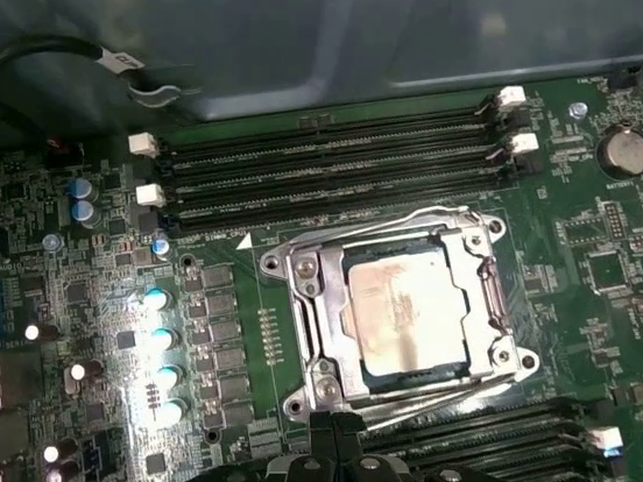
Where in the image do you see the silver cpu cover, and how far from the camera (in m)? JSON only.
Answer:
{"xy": [320, 312], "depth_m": 0.176}

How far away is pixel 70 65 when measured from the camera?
0.467 ft

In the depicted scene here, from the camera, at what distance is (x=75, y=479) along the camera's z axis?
0.514ft

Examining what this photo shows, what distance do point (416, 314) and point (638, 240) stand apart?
10.8 cm

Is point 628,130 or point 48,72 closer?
point 48,72

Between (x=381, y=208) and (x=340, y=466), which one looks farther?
(x=381, y=208)

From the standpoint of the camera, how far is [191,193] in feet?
0.589

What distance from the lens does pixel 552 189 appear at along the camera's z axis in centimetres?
20.3

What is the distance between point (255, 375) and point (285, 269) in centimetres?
4.2

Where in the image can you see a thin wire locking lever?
(394, 221)

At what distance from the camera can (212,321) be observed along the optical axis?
0.558ft

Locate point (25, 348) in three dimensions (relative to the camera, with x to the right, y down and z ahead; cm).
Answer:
(-10.7, 3.9, 16.0)

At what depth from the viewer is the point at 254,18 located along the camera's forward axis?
5.61 inches

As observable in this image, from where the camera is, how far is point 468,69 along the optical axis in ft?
0.639

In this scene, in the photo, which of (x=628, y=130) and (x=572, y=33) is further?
(x=628, y=130)

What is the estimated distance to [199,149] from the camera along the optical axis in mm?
184

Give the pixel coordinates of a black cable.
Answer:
(64, 44)

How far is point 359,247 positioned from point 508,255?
2.52 inches

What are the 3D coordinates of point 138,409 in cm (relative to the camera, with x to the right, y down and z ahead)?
(-6.8, 6.2, 16.6)

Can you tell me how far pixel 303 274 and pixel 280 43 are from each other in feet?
0.270
